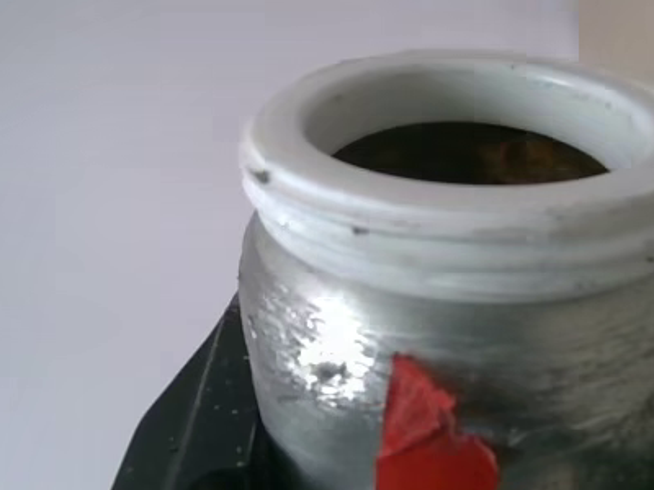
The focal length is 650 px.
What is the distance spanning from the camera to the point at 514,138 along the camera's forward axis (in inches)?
2.65

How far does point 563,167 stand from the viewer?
0.221 ft

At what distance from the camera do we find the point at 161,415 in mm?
66

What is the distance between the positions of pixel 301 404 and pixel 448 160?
3.0 centimetres

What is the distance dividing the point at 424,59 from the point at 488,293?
0.088 ft

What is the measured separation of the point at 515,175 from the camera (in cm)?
6.9

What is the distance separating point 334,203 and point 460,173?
0.076ft

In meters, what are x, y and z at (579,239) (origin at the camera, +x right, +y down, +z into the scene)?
(0.020, 0.000, 0.049)

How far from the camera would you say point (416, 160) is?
6.9cm

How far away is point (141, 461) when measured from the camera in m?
0.061

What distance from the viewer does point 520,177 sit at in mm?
69

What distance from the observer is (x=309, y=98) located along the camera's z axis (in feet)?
0.206

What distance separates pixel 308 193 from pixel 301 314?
0.011 meters

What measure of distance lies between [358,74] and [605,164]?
27 millimetres

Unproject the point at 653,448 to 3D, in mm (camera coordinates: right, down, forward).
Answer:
(30, 19, 58)

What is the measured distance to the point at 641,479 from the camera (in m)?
0.059

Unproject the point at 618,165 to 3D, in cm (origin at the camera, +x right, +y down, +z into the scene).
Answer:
(2.9, -0.8, 6.2)
